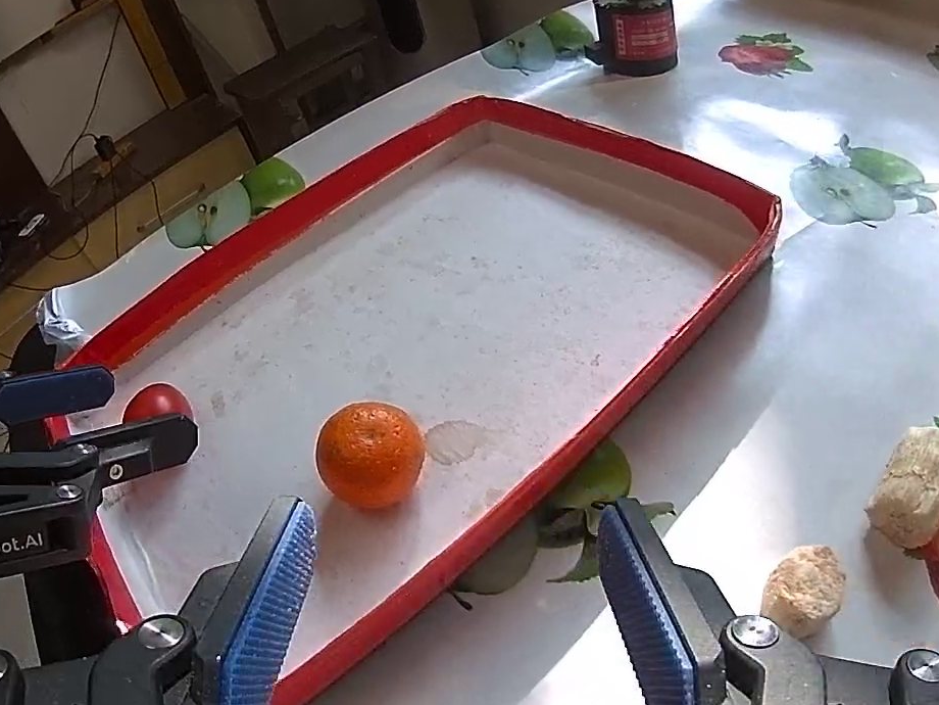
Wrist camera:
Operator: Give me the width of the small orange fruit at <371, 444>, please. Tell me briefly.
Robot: Around 3.6 cm, I'd say.
